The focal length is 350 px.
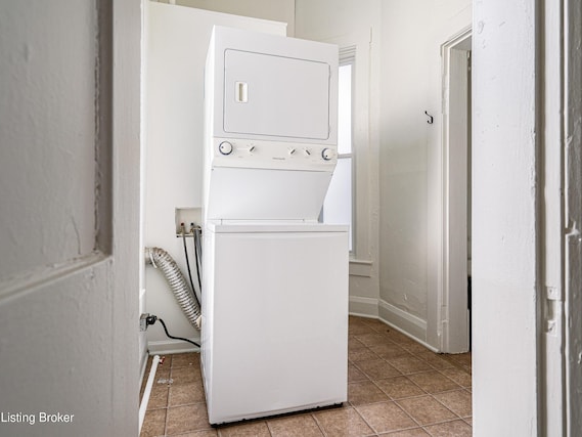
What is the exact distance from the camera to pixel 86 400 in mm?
335

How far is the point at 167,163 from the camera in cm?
236

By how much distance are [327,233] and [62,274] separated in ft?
4.77

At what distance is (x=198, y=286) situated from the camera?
7.84 feet

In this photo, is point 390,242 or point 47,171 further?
point 390,242

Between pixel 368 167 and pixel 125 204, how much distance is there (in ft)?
9.65

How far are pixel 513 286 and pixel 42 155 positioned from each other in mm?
711

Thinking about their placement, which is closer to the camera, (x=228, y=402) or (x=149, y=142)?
(x=228, y=402)

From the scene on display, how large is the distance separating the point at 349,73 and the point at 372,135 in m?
0.67

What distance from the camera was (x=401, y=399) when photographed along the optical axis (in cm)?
180

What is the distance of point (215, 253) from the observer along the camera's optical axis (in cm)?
154

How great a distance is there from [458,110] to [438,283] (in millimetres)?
1172

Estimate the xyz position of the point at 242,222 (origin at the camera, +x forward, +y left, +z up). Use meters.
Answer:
(1.93, 0.27, -0.02)

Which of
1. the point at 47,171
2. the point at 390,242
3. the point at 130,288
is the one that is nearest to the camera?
the point at 47,171

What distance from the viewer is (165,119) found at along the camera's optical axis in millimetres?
2356

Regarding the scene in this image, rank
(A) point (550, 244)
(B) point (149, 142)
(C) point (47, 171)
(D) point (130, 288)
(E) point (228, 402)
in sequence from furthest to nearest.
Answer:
(B) point (149, 142), (E) point (228, 402), (A) point (550, 244), (D) point (130, 288), (C) point (47, 171)

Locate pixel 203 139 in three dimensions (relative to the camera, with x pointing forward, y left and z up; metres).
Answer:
(2.41, 0.61, 0.54)

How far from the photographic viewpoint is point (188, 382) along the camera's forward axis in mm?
1950

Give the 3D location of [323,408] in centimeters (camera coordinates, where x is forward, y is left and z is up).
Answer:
(171, -16, -93)

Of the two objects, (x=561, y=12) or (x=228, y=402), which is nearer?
(x=561, y=12)

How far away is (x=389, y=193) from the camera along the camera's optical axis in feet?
9.89

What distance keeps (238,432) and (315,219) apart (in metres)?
1.12

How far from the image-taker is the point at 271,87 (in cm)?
174
